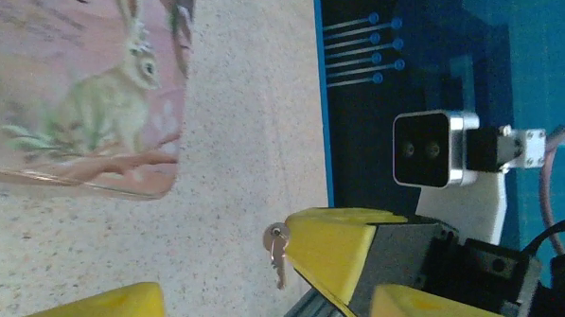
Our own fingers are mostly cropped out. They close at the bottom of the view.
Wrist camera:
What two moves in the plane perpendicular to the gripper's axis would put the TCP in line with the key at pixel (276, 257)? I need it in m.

Right 0.004 m, down 0.037 m

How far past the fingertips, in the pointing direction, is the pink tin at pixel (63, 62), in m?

Around 0.064 m

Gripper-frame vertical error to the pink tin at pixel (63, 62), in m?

Up 0.047 m

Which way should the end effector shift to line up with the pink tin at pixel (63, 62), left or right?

Left

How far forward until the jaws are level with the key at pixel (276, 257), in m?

Around 0.060 m

